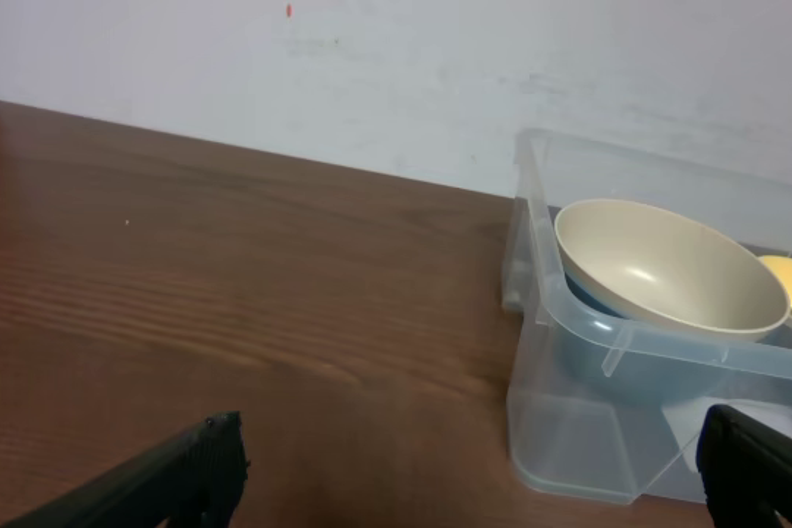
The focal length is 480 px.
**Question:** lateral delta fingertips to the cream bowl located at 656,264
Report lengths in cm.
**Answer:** right: 16

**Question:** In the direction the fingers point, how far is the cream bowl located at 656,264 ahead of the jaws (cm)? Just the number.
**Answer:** 29

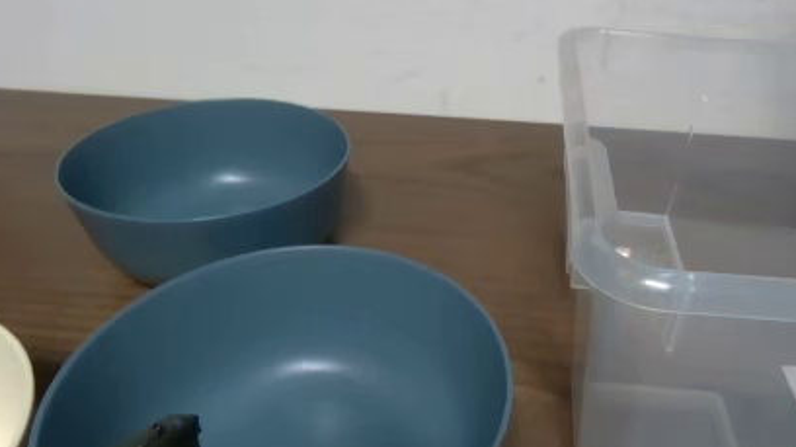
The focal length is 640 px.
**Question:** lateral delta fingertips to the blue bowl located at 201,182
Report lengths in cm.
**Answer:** left: 21

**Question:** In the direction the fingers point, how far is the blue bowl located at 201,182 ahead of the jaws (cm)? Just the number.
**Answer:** 36

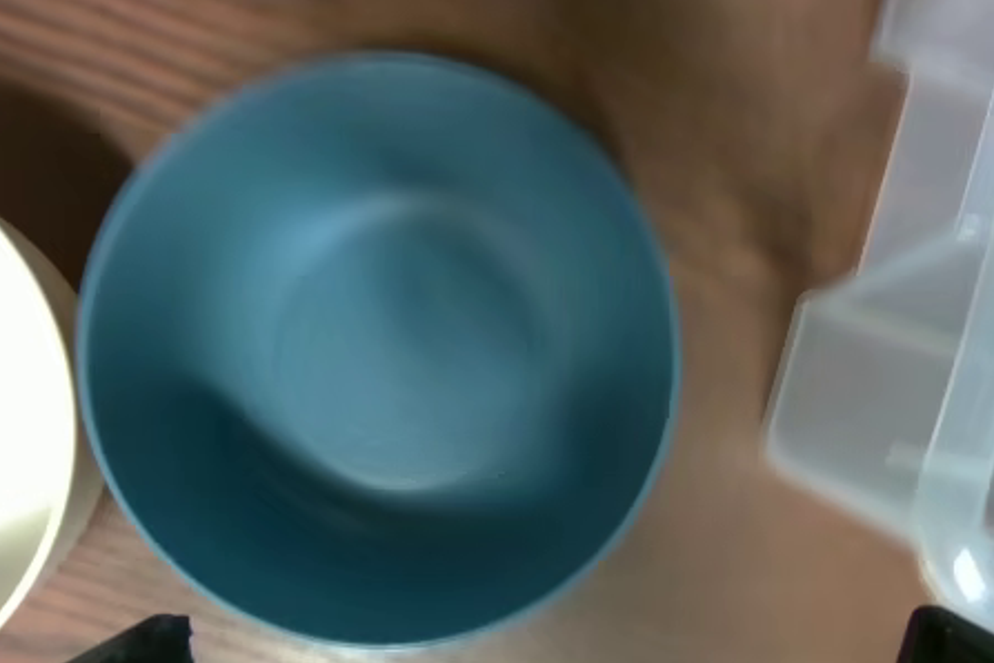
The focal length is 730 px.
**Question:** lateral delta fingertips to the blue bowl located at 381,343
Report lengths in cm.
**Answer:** left: 6

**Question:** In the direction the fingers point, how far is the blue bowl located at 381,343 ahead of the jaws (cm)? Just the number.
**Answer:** 18

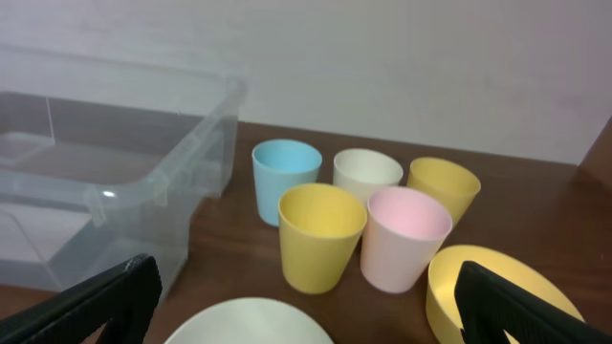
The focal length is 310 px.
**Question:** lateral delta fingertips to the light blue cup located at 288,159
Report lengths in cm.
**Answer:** left: 2

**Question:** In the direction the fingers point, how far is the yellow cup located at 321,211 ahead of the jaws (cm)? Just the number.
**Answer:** 18

